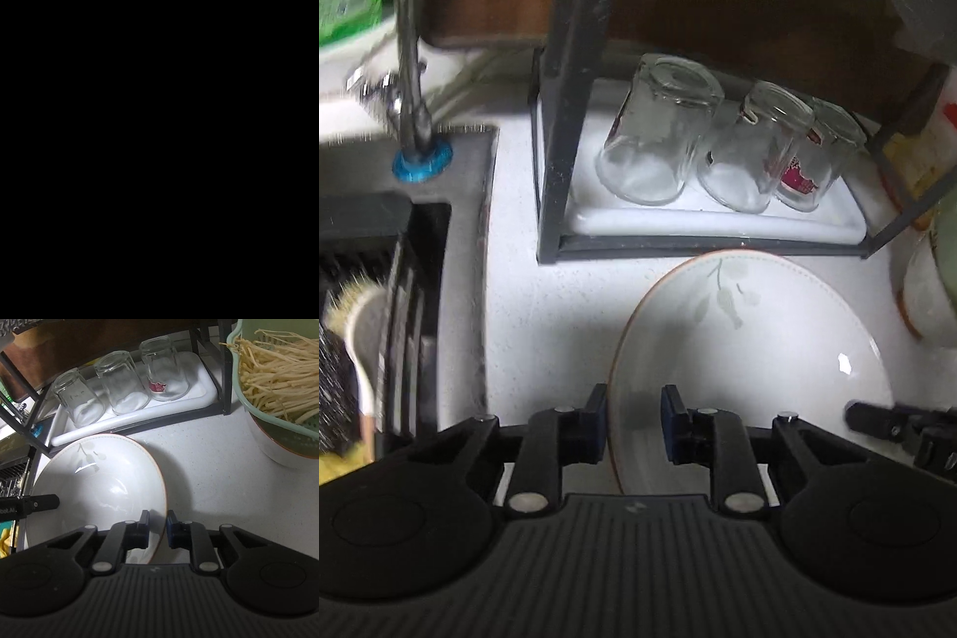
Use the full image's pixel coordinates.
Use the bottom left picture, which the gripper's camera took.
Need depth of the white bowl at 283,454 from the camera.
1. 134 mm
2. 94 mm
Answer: 1
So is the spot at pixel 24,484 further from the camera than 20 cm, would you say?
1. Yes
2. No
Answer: 1
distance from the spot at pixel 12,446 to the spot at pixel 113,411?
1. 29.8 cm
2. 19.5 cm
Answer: 1
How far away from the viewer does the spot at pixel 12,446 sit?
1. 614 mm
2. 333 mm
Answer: 2
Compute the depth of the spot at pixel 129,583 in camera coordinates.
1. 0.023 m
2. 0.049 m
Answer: 2
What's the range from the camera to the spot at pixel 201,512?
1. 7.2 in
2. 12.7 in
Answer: 1
